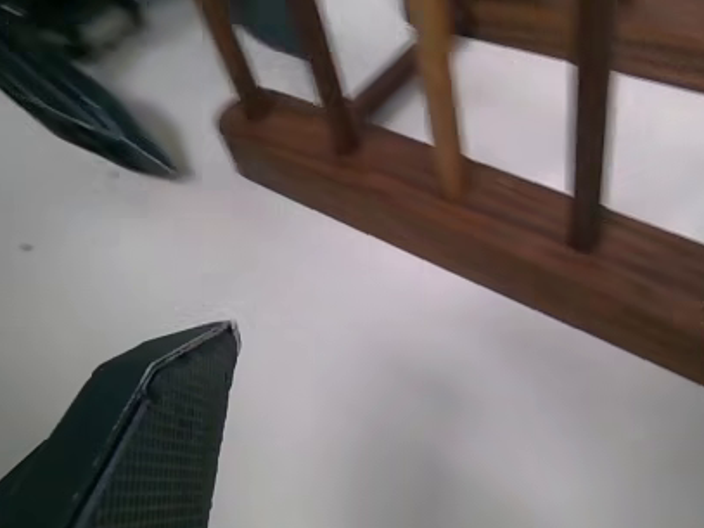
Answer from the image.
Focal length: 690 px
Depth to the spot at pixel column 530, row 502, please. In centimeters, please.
14.5
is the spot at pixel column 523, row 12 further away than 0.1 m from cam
yes
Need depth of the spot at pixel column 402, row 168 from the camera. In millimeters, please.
199
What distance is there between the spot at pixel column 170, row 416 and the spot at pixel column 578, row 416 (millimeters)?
108
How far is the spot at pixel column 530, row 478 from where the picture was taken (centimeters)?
14.9
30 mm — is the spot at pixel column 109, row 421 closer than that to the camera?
no
